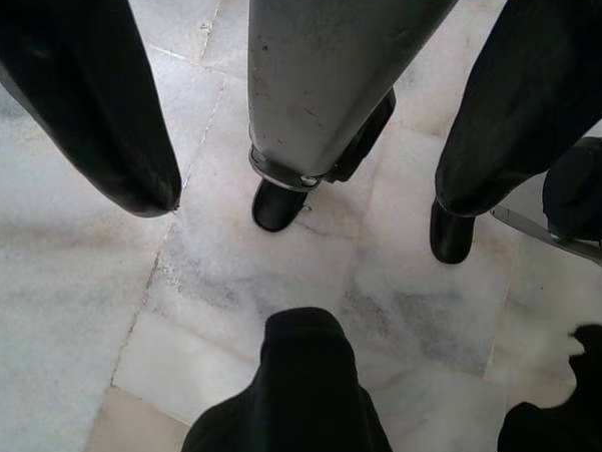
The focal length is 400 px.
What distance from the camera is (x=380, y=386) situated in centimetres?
57.9

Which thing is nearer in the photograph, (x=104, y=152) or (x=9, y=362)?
(x=104, y=152)

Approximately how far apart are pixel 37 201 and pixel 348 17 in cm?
60.0

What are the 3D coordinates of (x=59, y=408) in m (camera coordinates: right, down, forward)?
(-0.337, 0.255, 0.541)

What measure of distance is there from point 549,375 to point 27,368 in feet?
2.554

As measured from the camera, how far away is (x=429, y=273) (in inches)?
23.99

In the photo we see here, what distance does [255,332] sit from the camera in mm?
572

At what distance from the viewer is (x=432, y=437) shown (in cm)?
57.8

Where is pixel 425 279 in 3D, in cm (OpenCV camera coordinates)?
(19.2, 8.3, 60.7)

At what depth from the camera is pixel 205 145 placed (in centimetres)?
59.6

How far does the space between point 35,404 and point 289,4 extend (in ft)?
2.108

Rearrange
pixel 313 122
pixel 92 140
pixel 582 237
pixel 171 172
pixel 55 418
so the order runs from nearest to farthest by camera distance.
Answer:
pixel 92 140 → pixel 171 172 → pixel 313 122 → pixel 582 237 → pixel 55 418

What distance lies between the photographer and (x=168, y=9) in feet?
2.005

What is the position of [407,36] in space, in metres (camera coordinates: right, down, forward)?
(0.031, -0.055, 0.116)

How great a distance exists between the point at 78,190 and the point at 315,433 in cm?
60.2

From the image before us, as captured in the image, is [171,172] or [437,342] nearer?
[171,172]

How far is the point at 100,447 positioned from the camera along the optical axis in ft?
1.766

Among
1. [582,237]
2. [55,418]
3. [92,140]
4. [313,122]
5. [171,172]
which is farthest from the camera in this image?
[55,418]

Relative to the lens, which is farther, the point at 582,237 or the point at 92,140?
the point at 582,237

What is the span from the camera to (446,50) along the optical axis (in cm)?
66.5

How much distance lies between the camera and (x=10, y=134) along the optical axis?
1.867ft

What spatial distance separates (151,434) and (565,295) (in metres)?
0.668

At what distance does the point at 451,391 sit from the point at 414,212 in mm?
278
